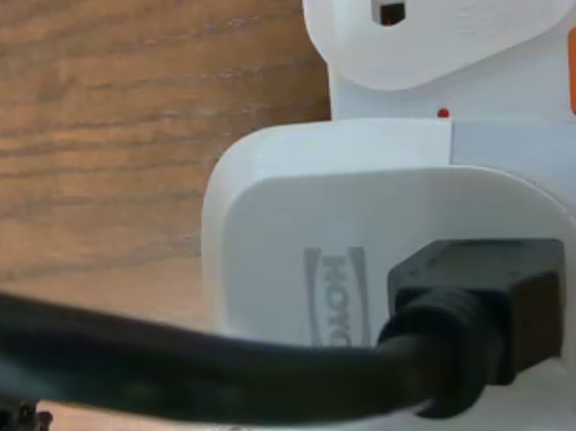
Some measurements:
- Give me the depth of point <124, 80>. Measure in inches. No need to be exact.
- It's about 6 inches away.
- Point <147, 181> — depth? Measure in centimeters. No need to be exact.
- About 16 centimeters.
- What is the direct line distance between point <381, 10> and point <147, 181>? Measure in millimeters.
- Roughly 79 millimeters.
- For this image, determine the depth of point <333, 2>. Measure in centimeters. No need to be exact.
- Roughly 11 centimeters.
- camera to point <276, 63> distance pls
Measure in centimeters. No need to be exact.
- Its depth is about 14 centimeters.
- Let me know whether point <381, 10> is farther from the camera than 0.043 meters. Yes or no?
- yes
